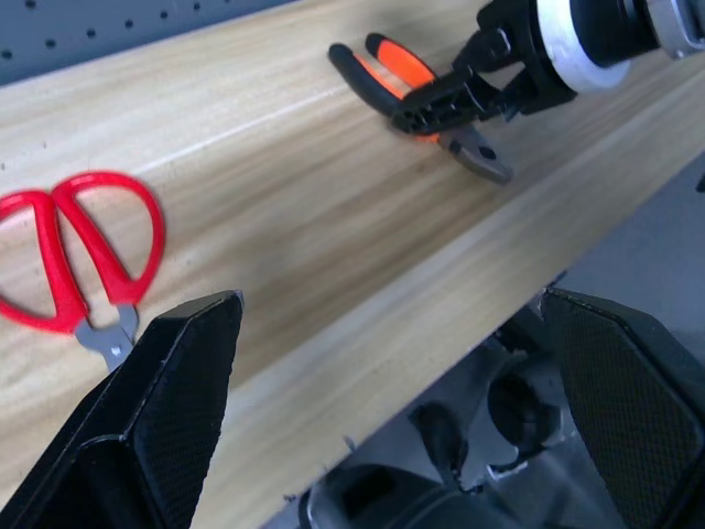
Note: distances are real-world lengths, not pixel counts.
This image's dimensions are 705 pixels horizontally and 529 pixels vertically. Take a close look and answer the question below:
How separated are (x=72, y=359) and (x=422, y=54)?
0.309m

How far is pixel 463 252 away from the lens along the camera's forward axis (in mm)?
253

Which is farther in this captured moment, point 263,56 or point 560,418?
point 560,418

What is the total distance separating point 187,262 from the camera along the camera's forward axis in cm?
22.3

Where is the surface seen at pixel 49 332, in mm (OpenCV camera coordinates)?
(-137, 29, 195)

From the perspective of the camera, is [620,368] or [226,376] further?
[226,376]

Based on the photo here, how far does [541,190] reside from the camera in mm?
286

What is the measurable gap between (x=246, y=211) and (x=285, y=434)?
4.77 inches

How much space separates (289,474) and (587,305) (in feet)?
0.492

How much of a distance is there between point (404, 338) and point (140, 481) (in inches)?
6.78

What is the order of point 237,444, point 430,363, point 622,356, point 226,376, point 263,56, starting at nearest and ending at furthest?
1. point 622,356
2. point 226,376
3. point 237,444
4. point 430,363
5. point 263,56

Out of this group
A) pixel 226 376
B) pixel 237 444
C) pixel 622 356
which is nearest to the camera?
pixel 622 356

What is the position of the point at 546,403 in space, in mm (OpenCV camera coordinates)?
(207, 143, 457)

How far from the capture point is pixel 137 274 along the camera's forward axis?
8.51 inches

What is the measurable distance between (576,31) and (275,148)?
0.168 metres

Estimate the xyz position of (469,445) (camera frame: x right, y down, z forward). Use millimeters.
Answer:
(172, 258, 630)

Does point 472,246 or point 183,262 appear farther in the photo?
point 472,246

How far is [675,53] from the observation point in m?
0.168

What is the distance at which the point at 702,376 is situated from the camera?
6.1 cm

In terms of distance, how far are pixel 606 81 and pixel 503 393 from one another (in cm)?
38.3

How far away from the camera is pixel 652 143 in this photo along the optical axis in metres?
0.330

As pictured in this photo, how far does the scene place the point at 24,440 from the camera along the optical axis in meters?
0.174

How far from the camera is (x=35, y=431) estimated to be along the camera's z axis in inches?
6.93
